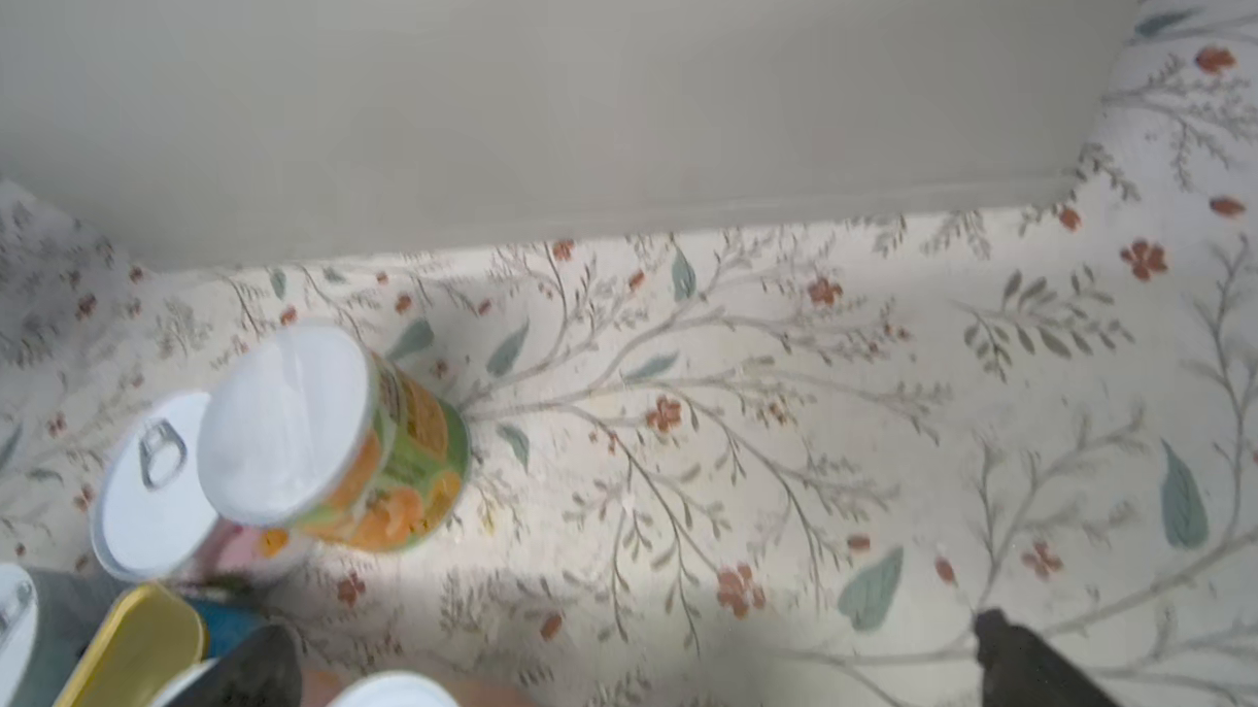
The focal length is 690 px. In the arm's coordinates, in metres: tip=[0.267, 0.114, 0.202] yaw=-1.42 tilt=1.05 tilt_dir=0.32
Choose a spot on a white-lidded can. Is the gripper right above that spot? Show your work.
White-lidded can: at (3, 638)
Spot straight below the gripper: (785, 705)
Offset right in the picture ≈ -0.317 m
Offset up in the picture ≈ 0.025 m
Picture right, in the arm's axes = (cos(yaw), sin(yaw)) = (cos(-1.42), sin(-1.42)) = (0.150, -0.989)
Picture up, in the arm's axes = (-sin(yaw), cos(yaw)) = (0.989, 0.150)
Move = offset right × picture right + offset up × picture up = -0.317 × (0.150, -0.989) + 0.025 × (0.989, 0.150) = (-0.023, 0.317) m
Goal = tip + move = (0.267, 0.114) + (-0.023, 0.317) = (0.244, 0.431) m
Distance to move = √((-0.023)² + 0.317²) = 0.318 m
Lined up (within 0.02 m)? 0.318 ≥ 0.02, so no
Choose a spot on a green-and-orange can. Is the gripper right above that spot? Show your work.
Green-and-orange can: at (333, 449)
Spot straight below the gripper: (785, 705)
Offset right in the picture ≈ -0.147 m
Offset up in the picture ≈ 0.076 m
Picture right, in the arm's axes = (cos(yaw), sin(yaw)) = (cos(-1.42), sin(-1.42)) = (0.150, -0.989)
Picture up, in the arm's axes = (-sin(yaw), cos(yaw)) = (0.989, 0.150)
Move = offset right × picture right + offset up × picture up = -0.147 × (0.150, -0.989) + 0.076 × (0.989, 0.150) = (0.053, 0.157) m
Goal = tip + move = (0.267, 0.114) + (0.053, 0.157) = (0.320, 0.271) m
Distance to move = √(0.053² + 0.157²) = 0.166 m
Lined up (within 0.02 m)? 0.166 ≥ 0.02, so no
